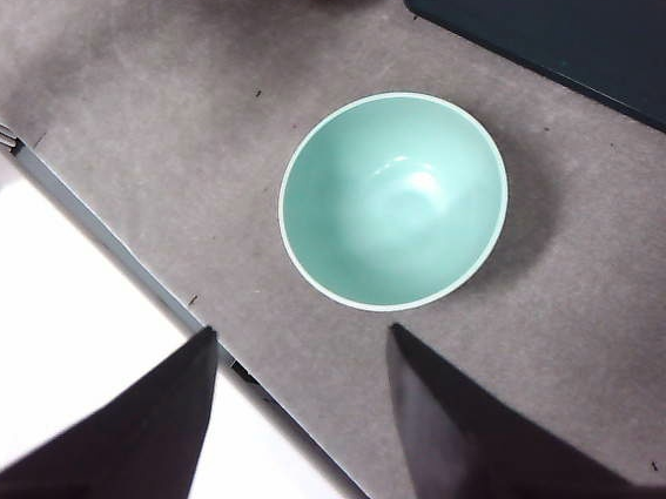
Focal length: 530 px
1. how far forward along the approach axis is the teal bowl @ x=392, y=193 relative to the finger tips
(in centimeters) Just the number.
21.1
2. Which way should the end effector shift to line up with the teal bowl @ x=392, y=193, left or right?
right
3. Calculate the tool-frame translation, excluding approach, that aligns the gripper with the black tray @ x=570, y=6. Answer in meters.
right: 0.163; up: 0.074
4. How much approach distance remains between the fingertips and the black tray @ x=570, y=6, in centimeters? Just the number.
24.1
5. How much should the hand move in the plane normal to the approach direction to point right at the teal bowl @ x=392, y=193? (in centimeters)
right: 5.8; down: 3.5
